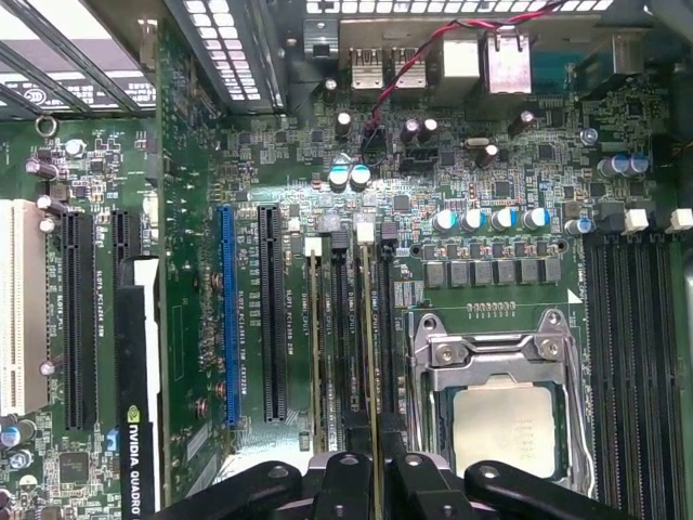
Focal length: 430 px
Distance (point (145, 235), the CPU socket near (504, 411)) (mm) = 171
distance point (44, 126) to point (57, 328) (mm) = 89
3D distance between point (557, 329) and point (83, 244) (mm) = 207
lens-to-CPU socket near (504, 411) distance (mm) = 182
